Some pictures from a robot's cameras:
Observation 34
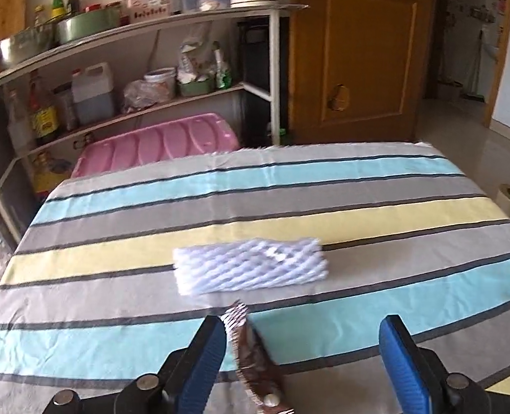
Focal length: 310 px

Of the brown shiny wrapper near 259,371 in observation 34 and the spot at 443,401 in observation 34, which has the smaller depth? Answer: spot at 443,401 in observation 34
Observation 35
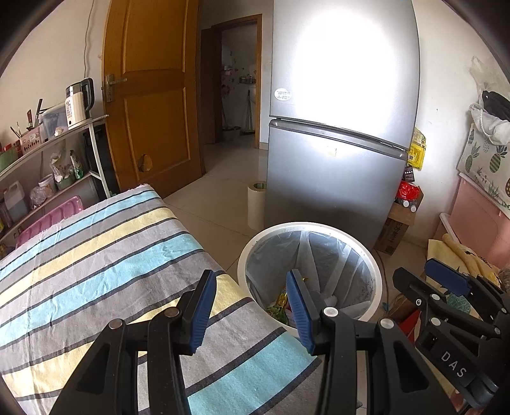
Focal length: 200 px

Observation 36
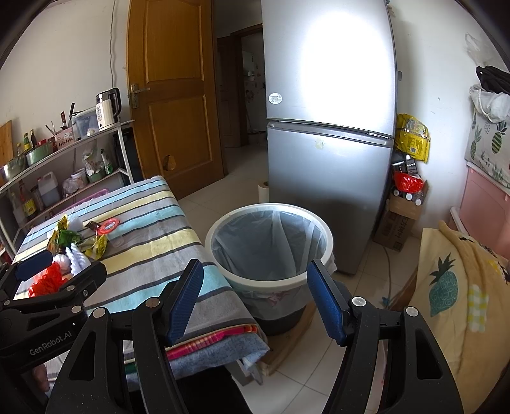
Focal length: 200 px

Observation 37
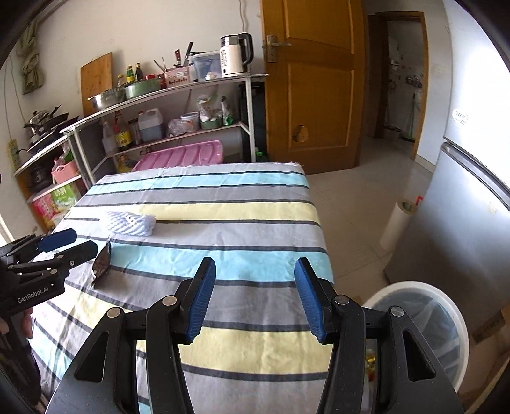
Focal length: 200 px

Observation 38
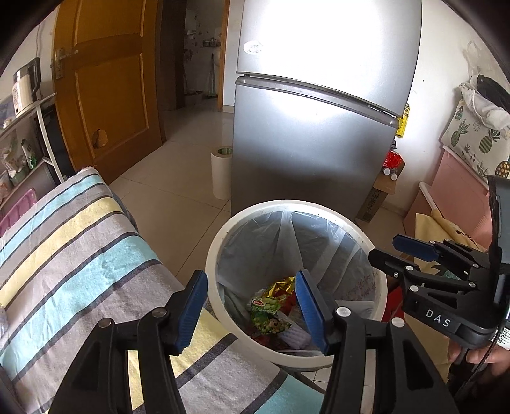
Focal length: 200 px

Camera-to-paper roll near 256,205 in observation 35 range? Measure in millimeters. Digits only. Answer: 1017
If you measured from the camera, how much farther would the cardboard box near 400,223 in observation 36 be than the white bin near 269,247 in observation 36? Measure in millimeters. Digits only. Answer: 310
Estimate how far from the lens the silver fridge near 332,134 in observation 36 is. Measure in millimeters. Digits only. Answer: 571
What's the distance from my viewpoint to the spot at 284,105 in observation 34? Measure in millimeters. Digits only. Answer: 1208
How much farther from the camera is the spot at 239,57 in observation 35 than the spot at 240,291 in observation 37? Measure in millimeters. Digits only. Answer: 2287
